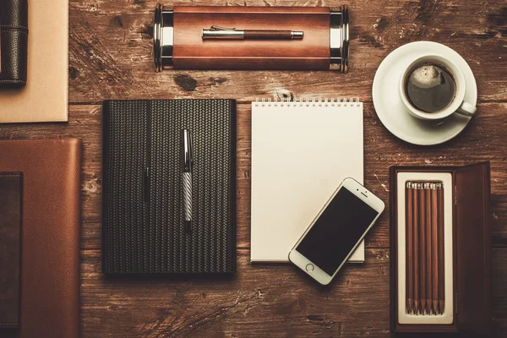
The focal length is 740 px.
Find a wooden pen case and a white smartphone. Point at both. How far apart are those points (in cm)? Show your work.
Wooden pen case: pixel (250, 53), depth ~ 99.6 cm
White smartphone: pixel (336, 231), depth ~ 98.3 cm
Offset in the image plane ~ 26.4 cm
Depth offset = 99.6 - 98.3 = 1.3 cm
Distance = sqrt(offset in the image plane**2 + depth offset**2) = sqrt(26.4**2 + 1.3**2) = 26.4 cm
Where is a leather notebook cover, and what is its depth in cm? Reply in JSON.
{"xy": [161, 188], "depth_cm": 99.0}
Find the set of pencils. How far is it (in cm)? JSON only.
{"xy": [424, 248], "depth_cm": 97.9}
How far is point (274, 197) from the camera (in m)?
0.996
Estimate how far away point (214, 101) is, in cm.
99.3
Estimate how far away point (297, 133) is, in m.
0.997
